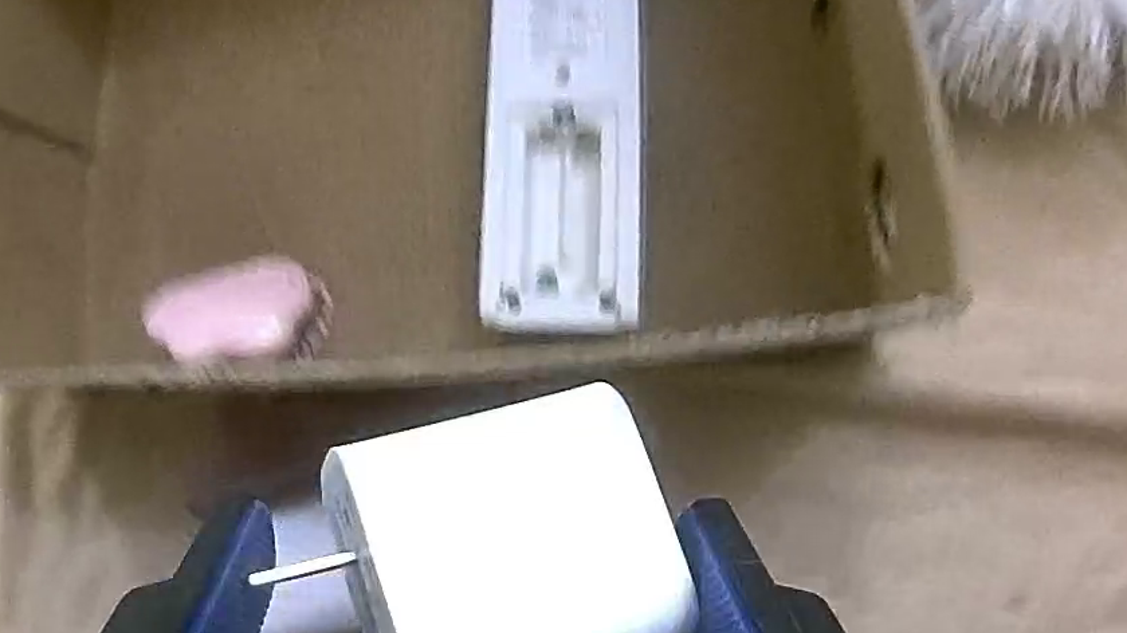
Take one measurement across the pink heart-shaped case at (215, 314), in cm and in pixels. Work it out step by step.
Real span ~ 6.3 cm
Edges: (142, 322), (330, 302)
Span in the image = sqrt((330 - 142)**2 + (322 - 302)**2) = 189 px
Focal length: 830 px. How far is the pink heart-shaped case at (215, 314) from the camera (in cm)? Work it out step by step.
Distance from the camera = focal length * real span / span in the image = 830 * 6.3 / 189 = 27.7 cm
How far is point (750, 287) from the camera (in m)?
0.224
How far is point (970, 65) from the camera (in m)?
0.199
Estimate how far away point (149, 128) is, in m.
0.308
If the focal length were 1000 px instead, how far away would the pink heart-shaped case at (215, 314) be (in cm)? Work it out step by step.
Distance from the camera = focal length * real span / span in the image = 1000 * 6.3 / 189 = 33.3 cm
